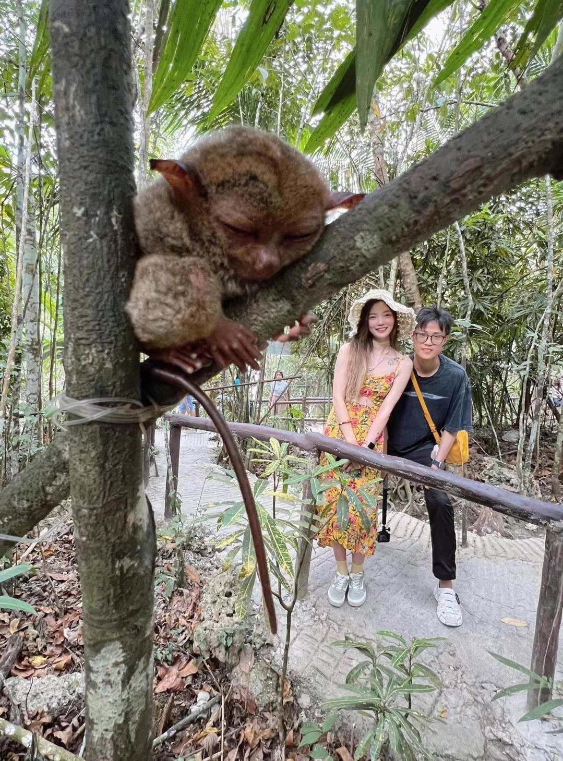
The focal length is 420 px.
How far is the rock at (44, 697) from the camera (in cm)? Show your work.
Edge pixels: (5, 693), (84, 688)
True span ≈ 39.0 cm
Apparent span = √((84 − 5)² + (693 − 688)²) = 79 px
Distance = focal length × true span ÷ apparent span = 420 × 39.0 ÷ 79 = 207.3 cm
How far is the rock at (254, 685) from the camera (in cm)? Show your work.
Edge pixels: (260, 659), (260, 711)
True span ≈ 27.9 cm
Apparent span = 711 − 659 = 52 px
Distance = focal length × true span ÷ apparent span = 420 × 27.9 ÷ 52 = 225.3 cm
